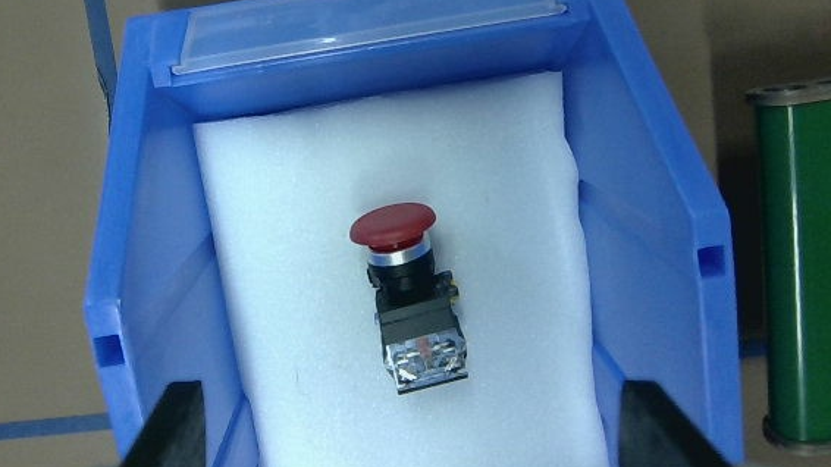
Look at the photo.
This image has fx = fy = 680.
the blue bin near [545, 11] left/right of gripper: right
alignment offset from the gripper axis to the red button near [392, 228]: left by 0.2 centimeters; up by 1.0 centimeters
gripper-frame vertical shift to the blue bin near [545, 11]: up by 9.9 centimeters
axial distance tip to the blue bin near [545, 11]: 11.9 centimeters
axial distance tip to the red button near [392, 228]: 12.6 centimeters
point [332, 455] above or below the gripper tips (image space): below
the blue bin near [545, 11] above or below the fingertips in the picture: above
